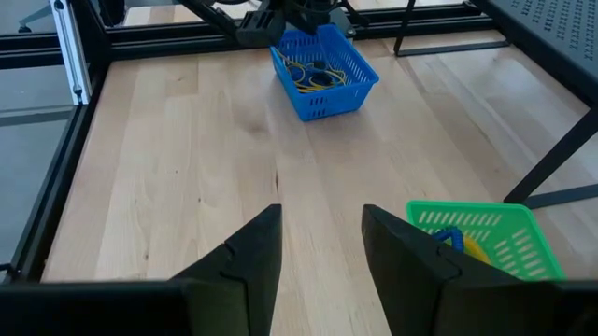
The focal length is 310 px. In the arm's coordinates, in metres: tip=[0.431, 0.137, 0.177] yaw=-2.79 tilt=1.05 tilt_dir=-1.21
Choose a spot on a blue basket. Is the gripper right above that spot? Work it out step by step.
Blue basket: at (327, 47)
Spot straight below the gripper: (310, 332)
Offset right in the picture ≈ 0.034 m
Offset up in the picture ≈ 0.404 m
Picture right, in the arm's axes = (cos(yaw), sin(yaw)) = (cos(-2.79), sin(-2.79)) = (-0.939, -0.344)
Picture up, in the arm's axes = (-sin(yaw), cos(yaw)) = (0.344, -0.939)
Move = offset right × picture right + offset up × picture up = 0.034 × (-0.939, -0.344) + 0.404 × (0.344, -0.939) = (0.107, -0.391) m
Goal = tip + move = (0.431, 0.137) + (0.107, -0.391) = (0.538, -0.254) m
Length of the move = √(0.107² + (-0.391)²) = 0.405 m
Lined up (within 0.02 m)? 0.405 ≥ 0.02, so no
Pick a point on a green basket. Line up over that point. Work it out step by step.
Green basket: at (499, 225)
Spot straight below the gripper: (310, 332)
Offset right in the picture ≈ 0.180 m
Offset up in the picture ≈ 0.085 m
Picture right, in the arm's axes = (cos(yaw), sin(yaw)) = (cos(-2.79), sin(-2.79)) = (-0.939, -0.344)
Picture up, in the arm's axes = (-sin(yaw), cos(yaw)) = (0.344, -0.939)
Move = offset right × picture right + offset up × picture up = 0.180 × (-0.939, -0.344) + 0.085 × (0.344, -0.939) = (-0.140, -0.142) m
Goal = tip + move = (0.431, 0.137) + (-0.140, -0.142) = (0.291, -0.005) m
Length of the move = √((-0.140)² + (-0.142)²) = 0.199 m
Lined up to begin with (within 0.02 m)? 0.199 ≥ 0.02, so no
